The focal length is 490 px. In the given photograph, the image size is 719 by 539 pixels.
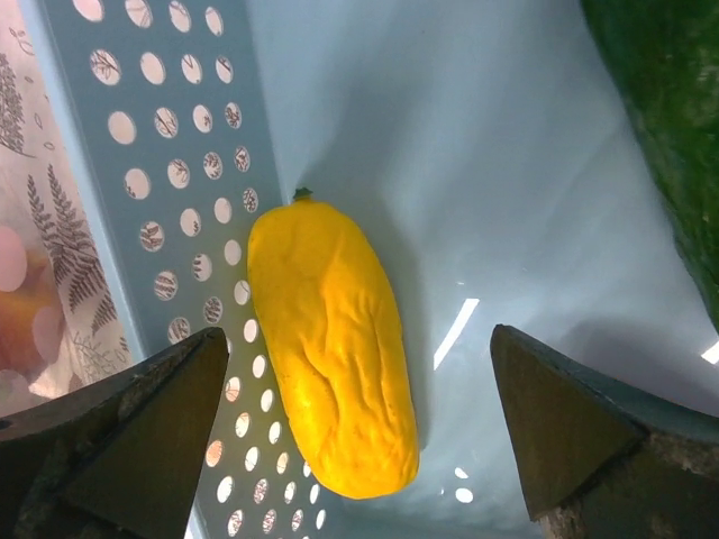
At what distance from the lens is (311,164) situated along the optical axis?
7.45 inches

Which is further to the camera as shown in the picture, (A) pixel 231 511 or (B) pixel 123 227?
(A) pixel 231 511

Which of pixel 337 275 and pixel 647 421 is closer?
pixel 647 421

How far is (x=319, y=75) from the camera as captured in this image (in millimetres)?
176

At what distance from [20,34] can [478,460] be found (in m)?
0.28

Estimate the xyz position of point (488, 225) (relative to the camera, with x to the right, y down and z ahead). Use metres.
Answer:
(0.046, -0.016, 0.172)

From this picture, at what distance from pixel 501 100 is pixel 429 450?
0.15m

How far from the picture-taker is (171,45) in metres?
0.14

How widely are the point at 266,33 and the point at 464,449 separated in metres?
0.18

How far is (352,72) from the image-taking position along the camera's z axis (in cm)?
17.1

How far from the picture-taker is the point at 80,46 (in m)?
0.12

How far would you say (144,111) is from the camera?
134 millimetres

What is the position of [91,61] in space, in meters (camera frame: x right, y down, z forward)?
(-0.066, -0.052, 0.120)

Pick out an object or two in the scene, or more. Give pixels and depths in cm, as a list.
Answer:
- banana [329,337]: 15.7 cm
- blue basket [71,112]: 11.5 cm

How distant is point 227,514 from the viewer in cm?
16.4

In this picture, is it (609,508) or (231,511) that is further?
(231,511)

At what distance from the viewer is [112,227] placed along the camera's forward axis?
0.412 ft

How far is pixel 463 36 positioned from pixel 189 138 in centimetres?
9.2
